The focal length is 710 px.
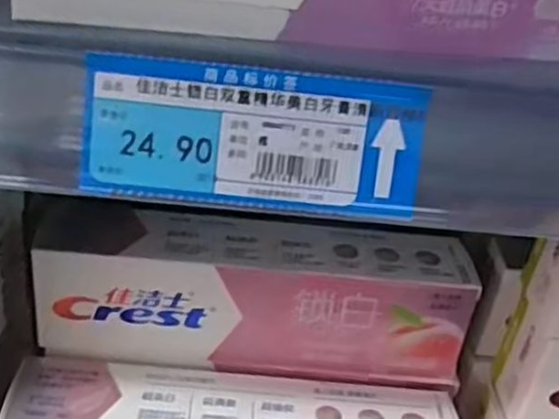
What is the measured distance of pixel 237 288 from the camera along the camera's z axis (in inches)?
12.59

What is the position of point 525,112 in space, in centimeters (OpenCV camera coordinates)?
(7.9, -3.1, 23.3)

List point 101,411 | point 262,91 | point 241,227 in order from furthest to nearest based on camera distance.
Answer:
1. point 241,227
2. point 101,411
3. point 262,91

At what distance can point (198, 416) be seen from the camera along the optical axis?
1.012 feet

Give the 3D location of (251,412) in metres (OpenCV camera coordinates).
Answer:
(-0.013, 0.090, 0.314)

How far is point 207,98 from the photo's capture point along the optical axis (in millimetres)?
205

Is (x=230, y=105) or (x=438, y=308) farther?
(x=438, y=308)

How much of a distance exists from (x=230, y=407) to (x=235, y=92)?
6.49 inches

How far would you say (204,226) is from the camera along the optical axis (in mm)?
340

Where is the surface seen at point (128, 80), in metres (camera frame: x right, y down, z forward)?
(-0.044, -0.038, 0.203)

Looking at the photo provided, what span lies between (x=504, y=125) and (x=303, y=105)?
7.2 centimetres

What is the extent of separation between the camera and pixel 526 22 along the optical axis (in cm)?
23.0

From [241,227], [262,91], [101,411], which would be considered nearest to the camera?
[262,91]

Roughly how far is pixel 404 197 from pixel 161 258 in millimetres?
136

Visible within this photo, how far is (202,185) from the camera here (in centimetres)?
21.1

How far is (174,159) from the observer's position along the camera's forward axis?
8.22 inches

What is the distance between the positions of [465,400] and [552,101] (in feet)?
0.645

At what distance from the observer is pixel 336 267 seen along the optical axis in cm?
32.2

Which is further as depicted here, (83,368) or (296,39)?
(83,368)

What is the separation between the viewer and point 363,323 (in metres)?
0.330

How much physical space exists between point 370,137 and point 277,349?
15.5cm

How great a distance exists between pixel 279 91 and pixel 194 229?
0.143 meters

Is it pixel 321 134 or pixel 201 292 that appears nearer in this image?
pixel 321 134
